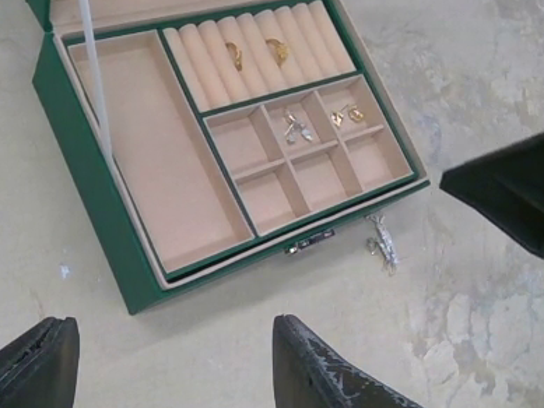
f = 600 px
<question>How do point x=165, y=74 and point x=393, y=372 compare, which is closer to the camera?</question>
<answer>point x=165, y=74</answer>
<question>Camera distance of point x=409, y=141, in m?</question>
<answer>about 0.452 meters</answer>
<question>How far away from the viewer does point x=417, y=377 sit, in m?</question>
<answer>about 0.463 meters</answer>
